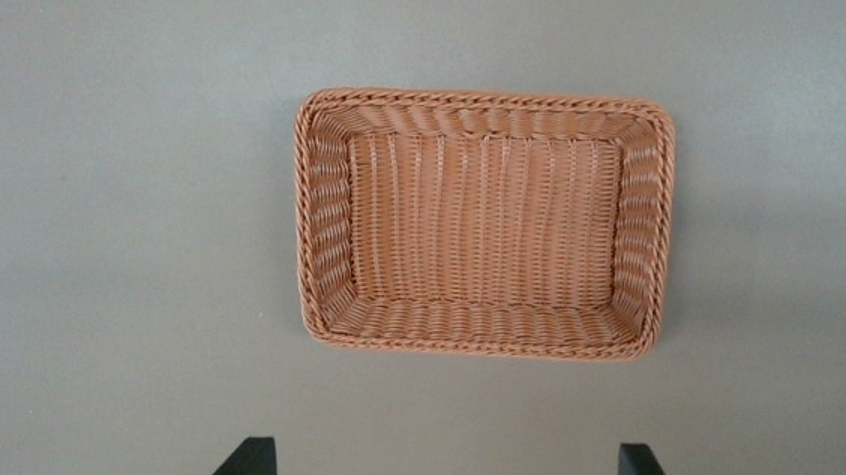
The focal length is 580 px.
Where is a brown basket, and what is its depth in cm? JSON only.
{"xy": [471, 222], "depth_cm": 60.0}
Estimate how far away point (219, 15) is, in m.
0.572
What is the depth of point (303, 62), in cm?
57.8
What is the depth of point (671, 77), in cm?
56.9
